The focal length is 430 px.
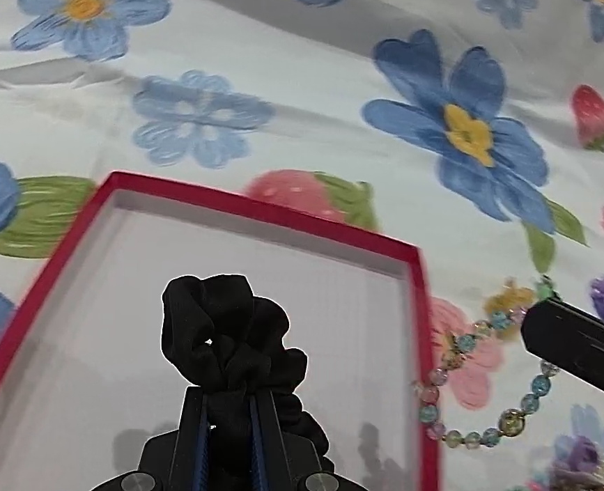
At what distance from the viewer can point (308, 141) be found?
0.353 m

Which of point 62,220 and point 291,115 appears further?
point 291,115

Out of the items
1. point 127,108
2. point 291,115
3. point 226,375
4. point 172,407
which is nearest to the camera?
point 226,375

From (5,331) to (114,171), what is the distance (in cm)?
13.2

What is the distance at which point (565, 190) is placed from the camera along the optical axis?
0.513m

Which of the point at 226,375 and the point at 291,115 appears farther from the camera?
the point at 291,115

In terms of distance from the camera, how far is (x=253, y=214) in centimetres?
27.7

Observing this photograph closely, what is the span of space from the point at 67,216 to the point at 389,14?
0.382m

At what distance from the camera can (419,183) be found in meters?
0.366

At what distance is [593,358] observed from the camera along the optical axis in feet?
0.375

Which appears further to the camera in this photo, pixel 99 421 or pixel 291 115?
pixel 291 115

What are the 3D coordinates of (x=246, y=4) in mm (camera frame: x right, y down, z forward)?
(-44, -240, 377)

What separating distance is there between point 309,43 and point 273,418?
15.85 inches

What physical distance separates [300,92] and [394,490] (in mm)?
331

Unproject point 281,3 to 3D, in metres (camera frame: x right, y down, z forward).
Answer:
(-0.011, -0.243, 0.384)

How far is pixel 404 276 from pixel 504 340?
0.093 meters

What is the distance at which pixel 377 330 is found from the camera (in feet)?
0.850

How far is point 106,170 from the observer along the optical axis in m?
0.276

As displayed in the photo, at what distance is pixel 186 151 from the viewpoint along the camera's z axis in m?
0.319

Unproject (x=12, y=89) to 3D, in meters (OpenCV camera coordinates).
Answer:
(-0.226, -0.136, 0.276)

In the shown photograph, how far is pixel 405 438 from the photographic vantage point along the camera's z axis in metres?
0.212

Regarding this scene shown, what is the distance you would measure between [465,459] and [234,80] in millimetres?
340

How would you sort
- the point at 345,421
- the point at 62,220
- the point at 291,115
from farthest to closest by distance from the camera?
the point at 291,115
the point at 62,220
the point at 345,421
